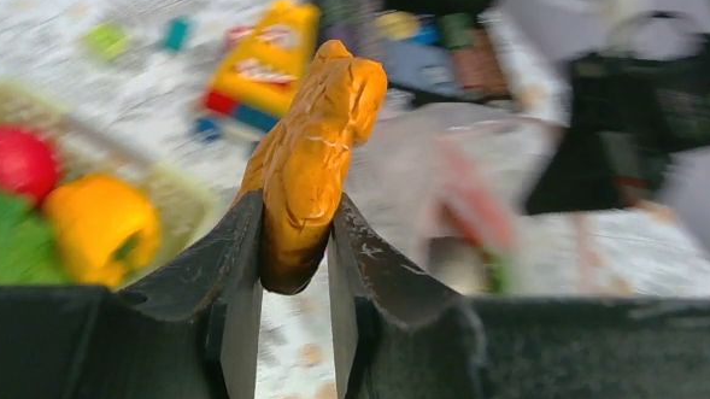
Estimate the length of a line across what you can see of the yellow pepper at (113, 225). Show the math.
Physical size ≈ 7.4 cm
Endpoints: (56, 246), (156, 211)
Size in pixels = √((156 - 56)² + (246 - 211)²) = 106 px
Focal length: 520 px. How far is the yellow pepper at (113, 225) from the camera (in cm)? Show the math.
Distance = focal length · physical size / size in pixels = 520 · 7.4 / 106 = 36.3 cm
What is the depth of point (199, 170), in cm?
51.0
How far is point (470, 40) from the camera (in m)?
0.732
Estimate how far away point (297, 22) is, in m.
0.438
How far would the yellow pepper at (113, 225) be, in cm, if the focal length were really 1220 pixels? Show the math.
Distance = focal length · physical size / size in pixels = 1220 · 7.4 / 106 = 85.2 cm
